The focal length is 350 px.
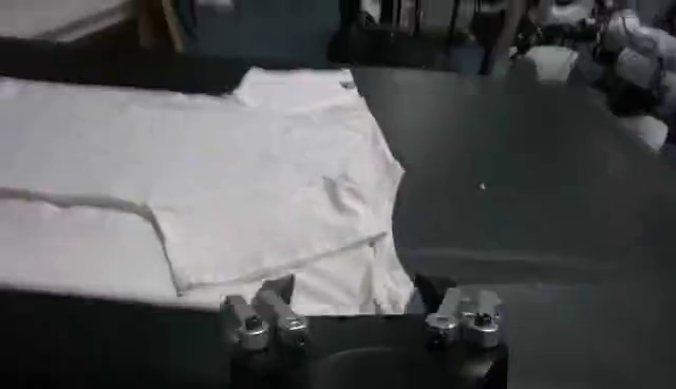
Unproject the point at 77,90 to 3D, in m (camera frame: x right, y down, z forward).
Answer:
(-0.416, -0.171, 0.537)

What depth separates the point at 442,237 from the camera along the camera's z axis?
0.330 m

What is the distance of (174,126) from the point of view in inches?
18.31

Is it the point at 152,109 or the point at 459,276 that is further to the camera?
the point at 152,109

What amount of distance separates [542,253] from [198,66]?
627 millimetres

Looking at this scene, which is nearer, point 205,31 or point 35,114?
point 35,114

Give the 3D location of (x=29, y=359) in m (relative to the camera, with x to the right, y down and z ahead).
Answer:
(-0.210, 0.108, 0.230)

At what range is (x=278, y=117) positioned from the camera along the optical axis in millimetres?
493

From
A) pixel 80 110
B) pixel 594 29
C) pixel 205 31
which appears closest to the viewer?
pixel 80 110

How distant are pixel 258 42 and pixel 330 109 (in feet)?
10.485

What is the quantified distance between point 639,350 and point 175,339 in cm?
33.8

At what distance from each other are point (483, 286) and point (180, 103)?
0.482 m

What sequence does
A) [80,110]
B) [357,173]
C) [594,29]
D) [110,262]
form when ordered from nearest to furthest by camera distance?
[110,262] → [357,173] → [80,110] → [594,29]

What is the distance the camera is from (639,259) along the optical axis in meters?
0.319

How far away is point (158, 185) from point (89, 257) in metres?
0.101

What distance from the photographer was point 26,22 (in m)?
0.828

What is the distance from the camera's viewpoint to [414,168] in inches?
16.24

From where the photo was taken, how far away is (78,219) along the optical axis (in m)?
0.326

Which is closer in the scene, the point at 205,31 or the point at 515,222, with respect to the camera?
the point at 515,222

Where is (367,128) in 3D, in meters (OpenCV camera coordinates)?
(0.036, -0.097, 0.477)

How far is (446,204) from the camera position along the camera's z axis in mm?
366

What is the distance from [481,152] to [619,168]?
174 mm

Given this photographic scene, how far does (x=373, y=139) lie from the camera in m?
0.456
